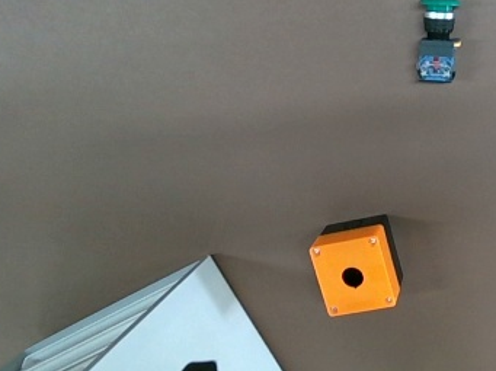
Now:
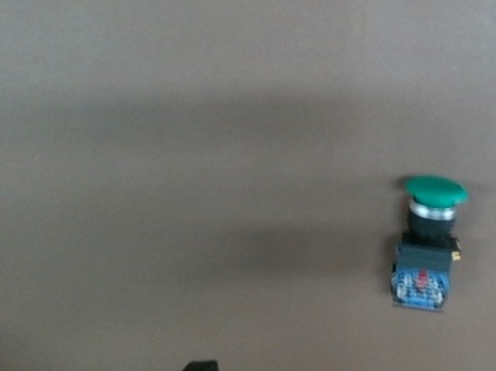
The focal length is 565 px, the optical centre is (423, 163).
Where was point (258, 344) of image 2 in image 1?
[338, 124]
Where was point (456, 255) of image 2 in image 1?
[457, 43]
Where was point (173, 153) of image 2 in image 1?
[275, 0]
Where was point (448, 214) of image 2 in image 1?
[450, 15]
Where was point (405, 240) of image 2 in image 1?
[424, 39]
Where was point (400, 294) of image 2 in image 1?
[423, 73]
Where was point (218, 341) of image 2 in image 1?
[313, 124]
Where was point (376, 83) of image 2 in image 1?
out of view
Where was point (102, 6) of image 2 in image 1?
out of view
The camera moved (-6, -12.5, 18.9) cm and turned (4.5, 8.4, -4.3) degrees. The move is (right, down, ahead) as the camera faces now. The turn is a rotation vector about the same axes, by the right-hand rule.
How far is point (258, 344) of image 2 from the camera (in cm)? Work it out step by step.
Match in image 1: (338, 124)
Lens distortion: small
Corrected for the turn = (338, 124) rotated by (-4.5, -8.4, 4.3) degrees = (253, 158)
Shift in y = 158 − 344 = -186 px
Pixels from centre = 158 − 163 = -5 px
Depth = (focal length × move down − pixels from centre × move ahead) ÷ shift = (565 × (-12.5) − (-5) × 18.9) ÷ (-186) = (-7062.5 − (-94.5)) ÷ (-186) = -6968 ÷ (-186) = 37.5 cm
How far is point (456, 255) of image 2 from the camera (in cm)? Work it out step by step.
Match in image 1: (457, 43)
Lens distortion: small
Corrected for the turn = (457, 43) rotated by (-4.5, -8.4, 4.3) degrees = (381, 88)
Shift in y = 88 − 255 = -167 px
Pixels from centre = 88 − 163 = -75 px
Depth = (focal length × move down − pixels from centre × move ahead) ÷ shift = (565 × (-12.5) − (-75) × 18.9) ÷ (-167) = (-7062.5 − (-1417.5)) ÷ (-167) = -5645 ÷ (-167) = 33.8 cm
